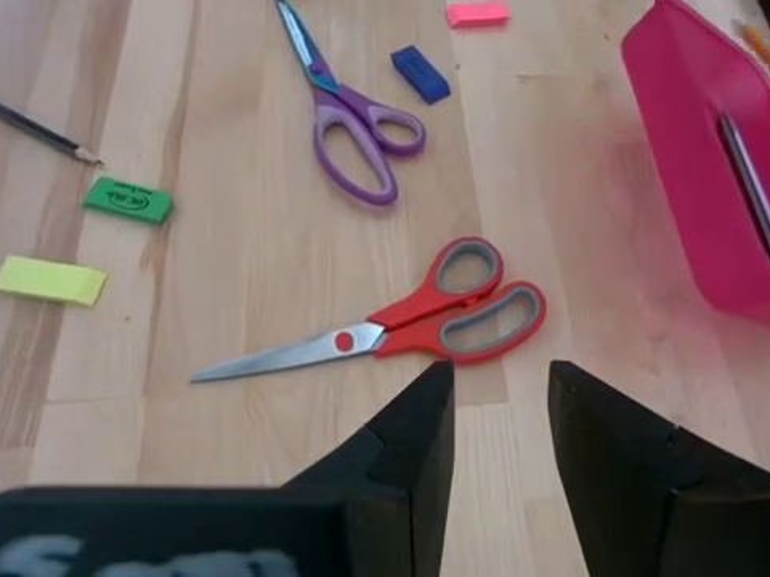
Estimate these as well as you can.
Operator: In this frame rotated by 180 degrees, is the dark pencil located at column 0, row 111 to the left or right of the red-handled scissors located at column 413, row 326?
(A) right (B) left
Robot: (A)
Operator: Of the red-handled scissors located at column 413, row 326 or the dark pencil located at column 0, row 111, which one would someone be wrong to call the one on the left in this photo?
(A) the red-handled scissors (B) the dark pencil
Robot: (A)
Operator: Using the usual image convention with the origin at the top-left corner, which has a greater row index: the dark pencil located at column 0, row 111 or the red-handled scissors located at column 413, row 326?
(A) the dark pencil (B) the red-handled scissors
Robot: (B)
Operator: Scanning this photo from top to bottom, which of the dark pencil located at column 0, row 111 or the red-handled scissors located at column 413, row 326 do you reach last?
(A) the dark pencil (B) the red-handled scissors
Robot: (B)
